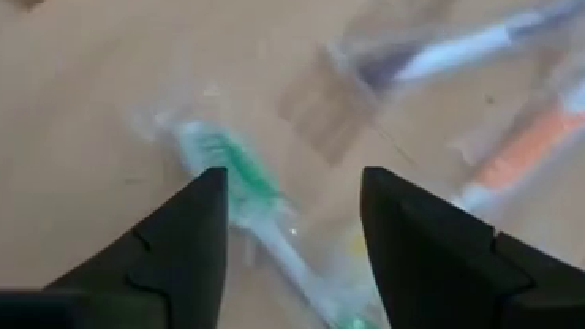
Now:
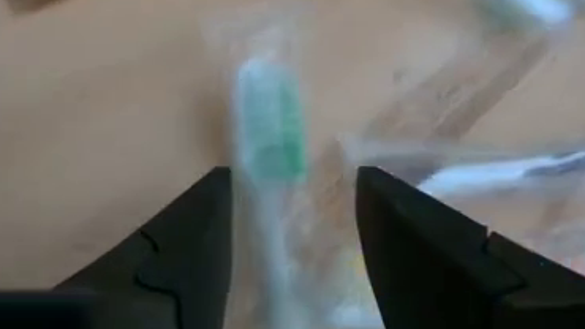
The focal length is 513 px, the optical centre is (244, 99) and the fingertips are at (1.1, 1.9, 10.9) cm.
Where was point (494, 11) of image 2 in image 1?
out of view
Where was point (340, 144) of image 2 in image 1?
[325, 50]
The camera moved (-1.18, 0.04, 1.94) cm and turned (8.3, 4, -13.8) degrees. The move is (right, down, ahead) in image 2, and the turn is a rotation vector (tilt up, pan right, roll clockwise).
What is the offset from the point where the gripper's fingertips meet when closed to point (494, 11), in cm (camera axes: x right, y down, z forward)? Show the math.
In image 1: out of view, so can't triangulate
Estimated depth ≈ 20.0 cm
Right of the camera = (x − centre x) × depth ÷ focal length = (494 − 244) × 20.0 ÷ 513 = 9.7 cm
Down from the camera = (y − centre y) × depth ÷ focal length = (11 − 99) × 20.0 ÷ 513 = -3.4 cm
From the fingertips = (right, down, depth) − fingertips = (9.7, -3.4, 20.0) − (1.1, 1.9, 10.9) = (8.6, -5.3, 9.1) cm
Would closing now pinch that exact spot? no
